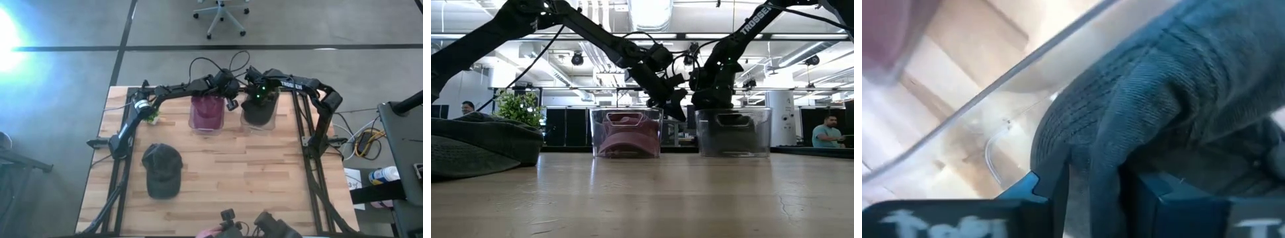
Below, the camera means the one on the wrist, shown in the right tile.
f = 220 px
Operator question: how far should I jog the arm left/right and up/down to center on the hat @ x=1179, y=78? 1.2 inches right, 1.6 inches up
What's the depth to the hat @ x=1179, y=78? around 3.2 inches
